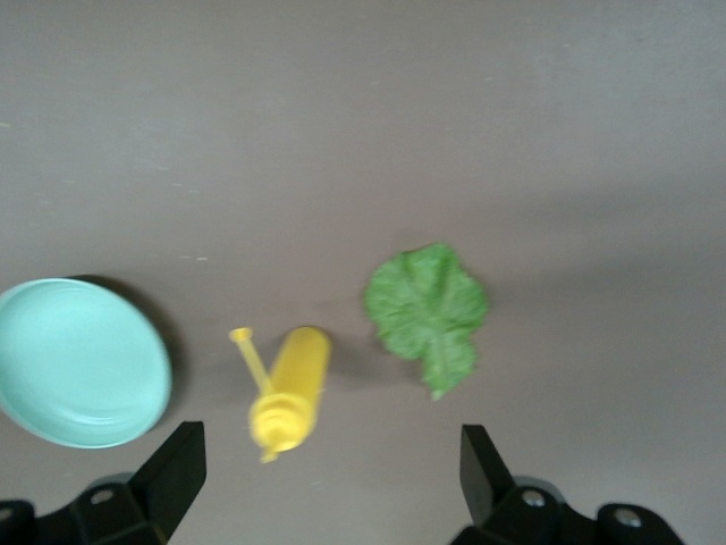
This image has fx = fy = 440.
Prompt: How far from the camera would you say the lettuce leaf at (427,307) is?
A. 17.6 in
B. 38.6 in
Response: A. 17.6 in

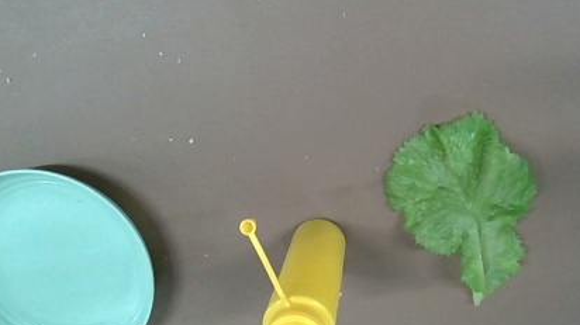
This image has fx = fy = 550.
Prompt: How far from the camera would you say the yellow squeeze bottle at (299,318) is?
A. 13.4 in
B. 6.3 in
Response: A. 13.4 in

